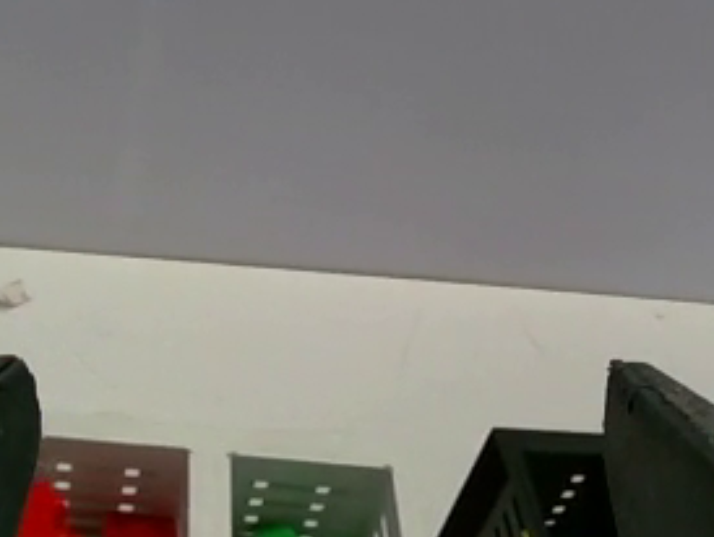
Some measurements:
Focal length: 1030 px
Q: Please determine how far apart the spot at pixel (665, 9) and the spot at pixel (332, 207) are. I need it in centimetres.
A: 26.4 cm
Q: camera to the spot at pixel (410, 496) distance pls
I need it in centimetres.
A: 45.9 cm
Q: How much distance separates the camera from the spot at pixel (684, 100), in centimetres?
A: 73.0 cm
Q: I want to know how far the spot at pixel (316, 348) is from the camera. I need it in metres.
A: 0.710 m
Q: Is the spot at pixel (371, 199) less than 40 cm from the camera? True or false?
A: False
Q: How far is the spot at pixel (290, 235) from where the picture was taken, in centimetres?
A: 74.7 cm
